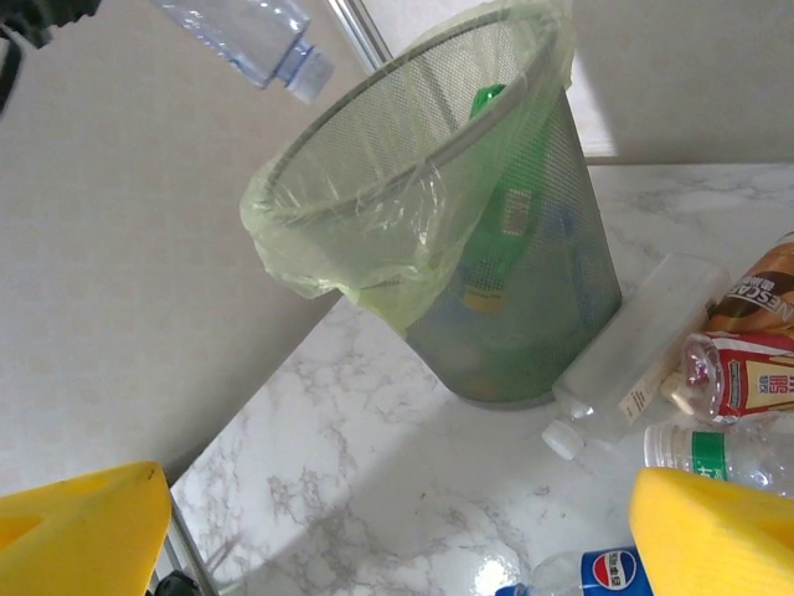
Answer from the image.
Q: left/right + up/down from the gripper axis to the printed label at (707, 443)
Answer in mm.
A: right 205 and down 149
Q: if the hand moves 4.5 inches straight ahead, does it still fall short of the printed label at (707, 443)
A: yes
